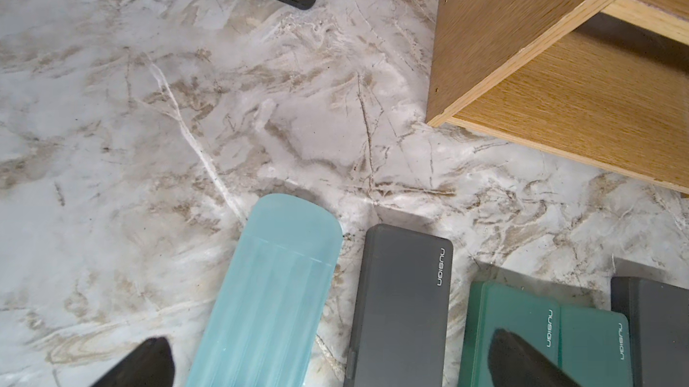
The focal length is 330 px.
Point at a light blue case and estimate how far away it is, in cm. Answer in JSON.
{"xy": [253, 354], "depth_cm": 23.5}
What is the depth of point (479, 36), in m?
0.252
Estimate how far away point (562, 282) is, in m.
0.308
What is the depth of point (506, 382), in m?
0.087
